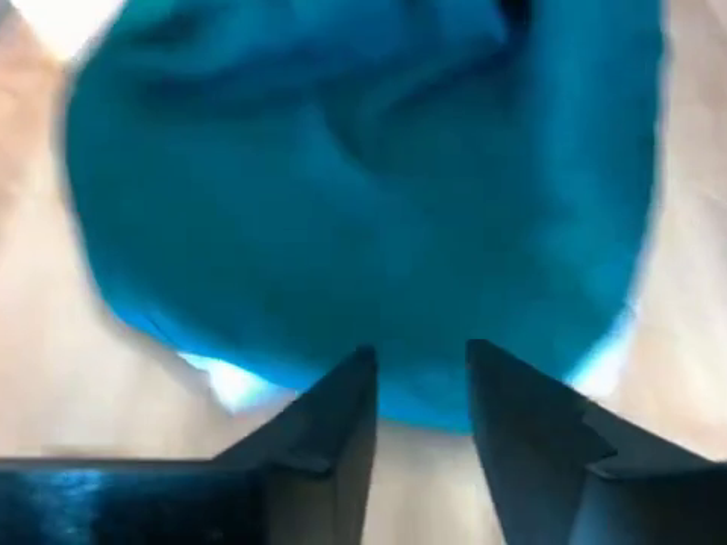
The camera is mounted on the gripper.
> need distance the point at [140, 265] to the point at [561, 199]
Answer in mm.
142 mm
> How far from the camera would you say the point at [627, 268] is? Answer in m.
0.16 m
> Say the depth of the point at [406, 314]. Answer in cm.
15 cm
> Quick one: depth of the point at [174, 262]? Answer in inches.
6 in
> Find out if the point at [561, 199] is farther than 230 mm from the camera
no
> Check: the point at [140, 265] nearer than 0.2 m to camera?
yes
